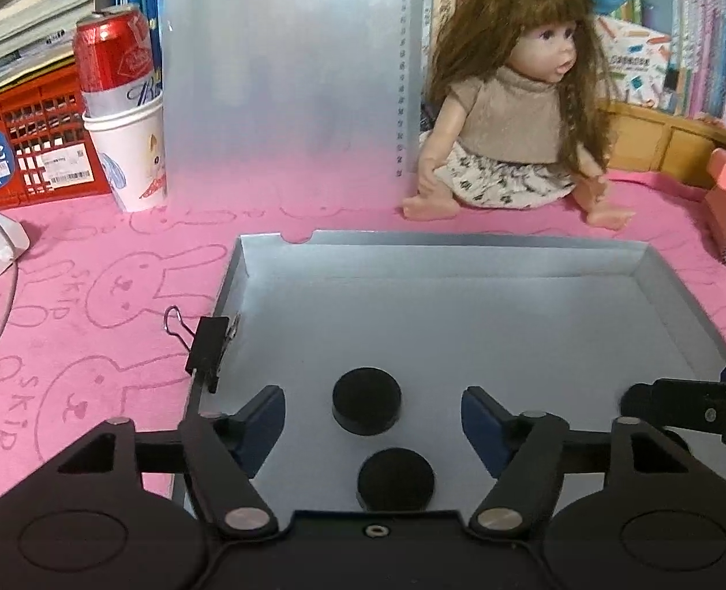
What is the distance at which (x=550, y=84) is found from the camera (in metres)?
0.311

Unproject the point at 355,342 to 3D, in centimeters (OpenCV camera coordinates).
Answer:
(-0.4, 2.6, 24.0)

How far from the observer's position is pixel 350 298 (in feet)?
0.869

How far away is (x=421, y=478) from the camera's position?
172 millimetres

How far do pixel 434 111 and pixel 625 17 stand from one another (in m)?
0.319

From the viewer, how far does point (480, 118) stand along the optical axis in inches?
13.52

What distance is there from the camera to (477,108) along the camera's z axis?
0.336m

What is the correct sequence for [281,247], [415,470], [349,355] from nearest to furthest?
1. [415,470]
2. [349,355]
3. [281,247]

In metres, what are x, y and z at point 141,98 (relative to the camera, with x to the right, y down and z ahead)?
(-0.183, -0.160, 0.293)

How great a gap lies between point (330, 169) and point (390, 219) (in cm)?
6.7

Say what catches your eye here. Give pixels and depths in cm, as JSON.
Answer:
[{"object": "black puck", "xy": [366, 401], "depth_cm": 20.0}, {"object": "grey tray", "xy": [436, 267], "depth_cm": 27.8}]

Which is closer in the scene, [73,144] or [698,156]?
[73,144]

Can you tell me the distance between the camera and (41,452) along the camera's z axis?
175mm

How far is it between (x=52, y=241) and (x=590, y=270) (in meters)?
0.458

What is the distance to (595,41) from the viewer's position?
298 mm

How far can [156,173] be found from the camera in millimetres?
345

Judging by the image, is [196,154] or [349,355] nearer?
[349,355]

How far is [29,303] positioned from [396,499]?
0.296m
